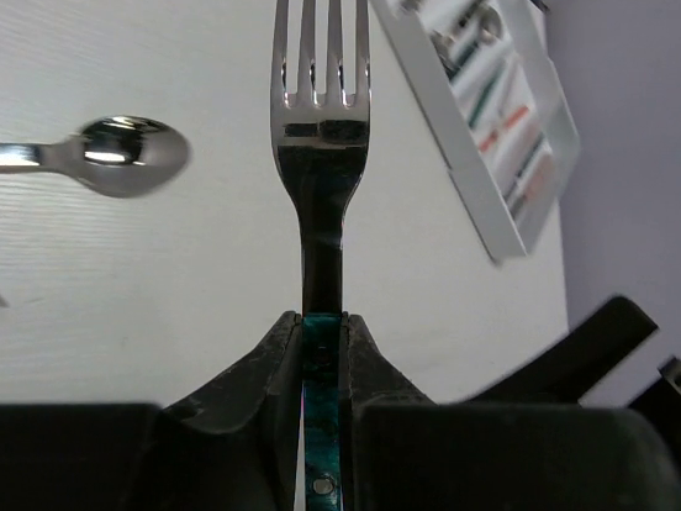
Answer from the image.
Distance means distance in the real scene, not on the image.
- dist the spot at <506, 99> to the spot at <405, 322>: 35.3 centimetres.
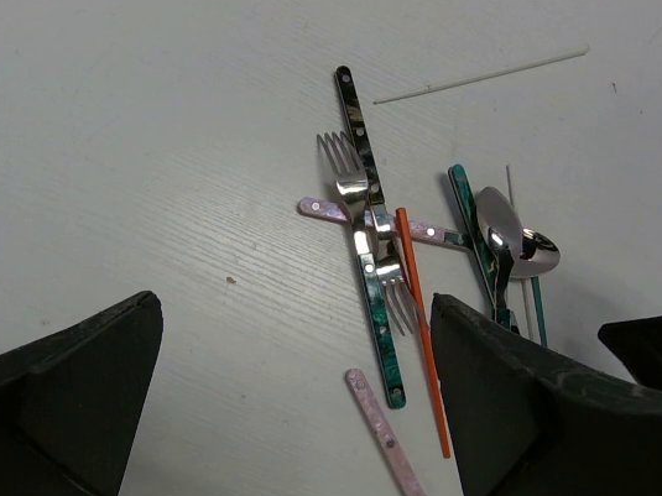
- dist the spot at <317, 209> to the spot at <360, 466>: 18.5 centimetres.
